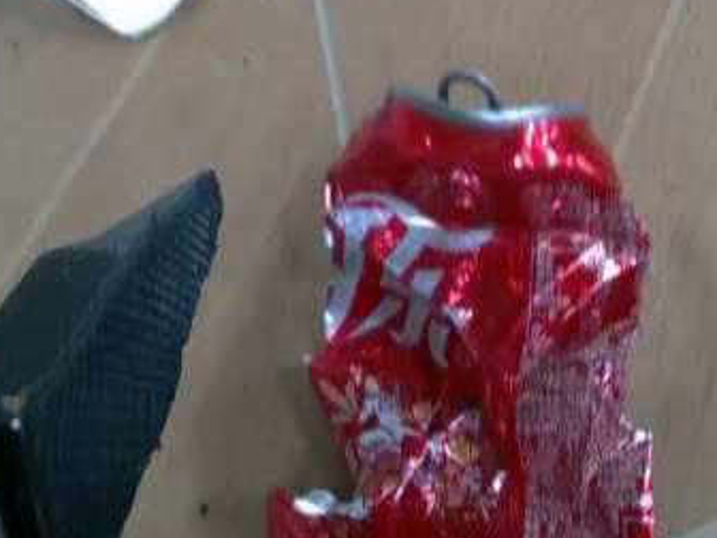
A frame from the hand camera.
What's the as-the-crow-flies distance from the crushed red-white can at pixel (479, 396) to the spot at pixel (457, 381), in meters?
0.006 meters
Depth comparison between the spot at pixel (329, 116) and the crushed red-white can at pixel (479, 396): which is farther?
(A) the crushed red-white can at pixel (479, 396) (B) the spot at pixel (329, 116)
(B)
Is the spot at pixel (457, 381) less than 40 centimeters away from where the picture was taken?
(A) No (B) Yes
(B)
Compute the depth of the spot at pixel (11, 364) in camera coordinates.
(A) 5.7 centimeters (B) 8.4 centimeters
(B)
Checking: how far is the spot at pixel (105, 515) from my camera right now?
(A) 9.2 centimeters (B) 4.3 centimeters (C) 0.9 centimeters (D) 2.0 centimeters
(A)
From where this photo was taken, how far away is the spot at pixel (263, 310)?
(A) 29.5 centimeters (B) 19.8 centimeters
(B)
